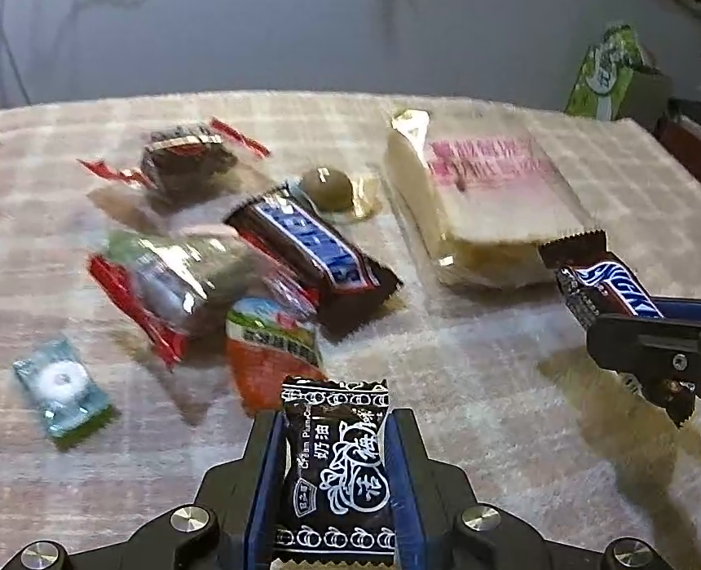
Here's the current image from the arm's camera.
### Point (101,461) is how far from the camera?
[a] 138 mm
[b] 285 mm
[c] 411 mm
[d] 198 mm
[a]

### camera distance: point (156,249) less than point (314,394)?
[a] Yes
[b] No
[b]

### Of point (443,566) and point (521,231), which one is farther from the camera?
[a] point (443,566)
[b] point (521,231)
[b]

